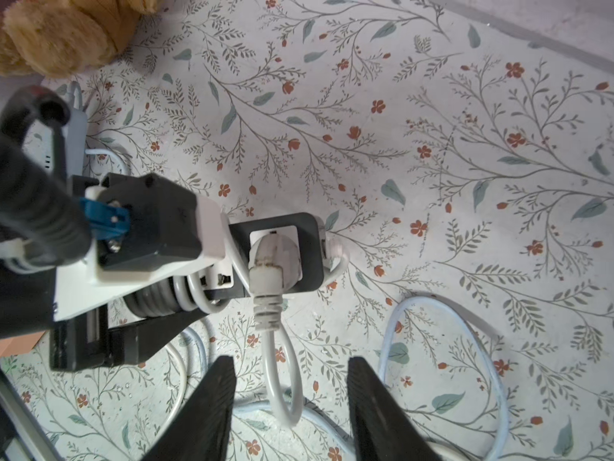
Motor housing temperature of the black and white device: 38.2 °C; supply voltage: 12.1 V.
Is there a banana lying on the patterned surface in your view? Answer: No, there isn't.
In the approach direction, what's the distance between the fingertips and the point at (307, 239)? I need it in centimeters. Roughly is fine. Answer in a sentence. Answer: Measured along the approach axis, the fingertips are short of the point at (307, 239) by 8cm.
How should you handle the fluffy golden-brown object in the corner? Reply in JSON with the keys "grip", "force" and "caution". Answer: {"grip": "close the fingers around a thick part of it", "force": "gentle", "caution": "avoid snagging the fur or the nearby cables"}
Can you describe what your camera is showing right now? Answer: A black and white robotic device with a camera-like connector and cables sits over a pale surface with a floral print, with a fluffy golden-brown object in the top left corner and two dark gripper fingers at the bottom.
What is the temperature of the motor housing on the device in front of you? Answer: The motor housing is at 38.2 °C.
The point at (307, 239) sideways from the fingers: how far? I need it in centimeters. Roughly is fine. Answer in a sentence. Answer: The lateral offset of the point at (307, 239) from the gripper fingertips is 1cm to the right.
